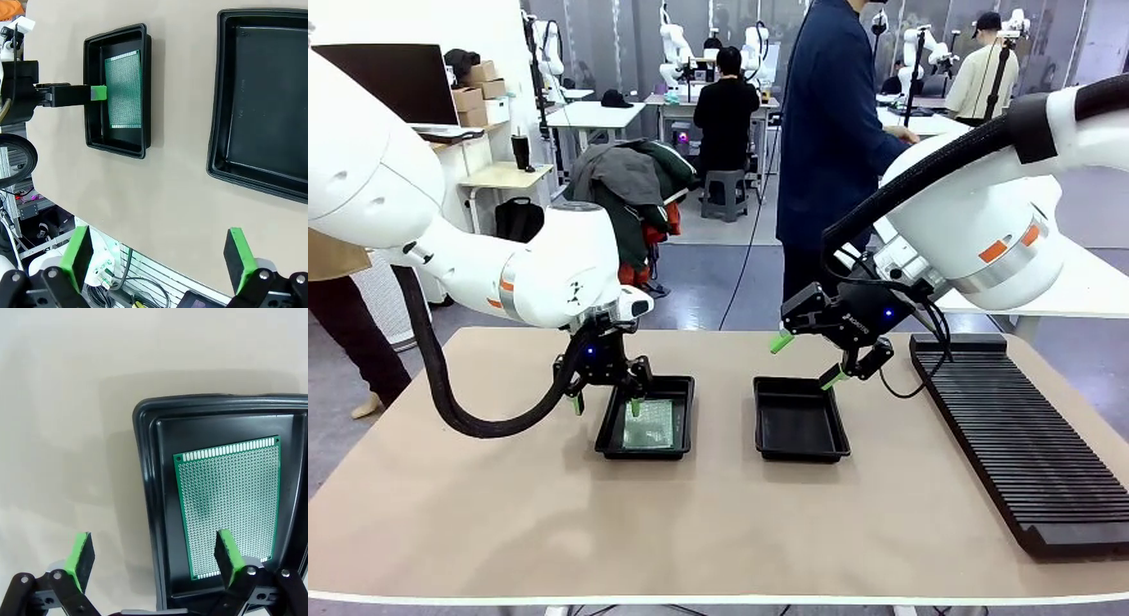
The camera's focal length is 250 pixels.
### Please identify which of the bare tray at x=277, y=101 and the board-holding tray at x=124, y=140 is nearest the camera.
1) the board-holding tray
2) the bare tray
2) the bare tray

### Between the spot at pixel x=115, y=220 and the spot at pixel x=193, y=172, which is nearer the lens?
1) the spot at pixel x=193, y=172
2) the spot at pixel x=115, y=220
1) the spot at pixel x=193, y=172

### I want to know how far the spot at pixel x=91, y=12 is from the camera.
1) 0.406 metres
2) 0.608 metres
1) 0.406 metres

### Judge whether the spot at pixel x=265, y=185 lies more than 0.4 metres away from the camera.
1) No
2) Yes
1) No

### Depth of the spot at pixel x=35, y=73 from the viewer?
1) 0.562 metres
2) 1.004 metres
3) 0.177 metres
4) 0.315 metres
4) 0.315 metres

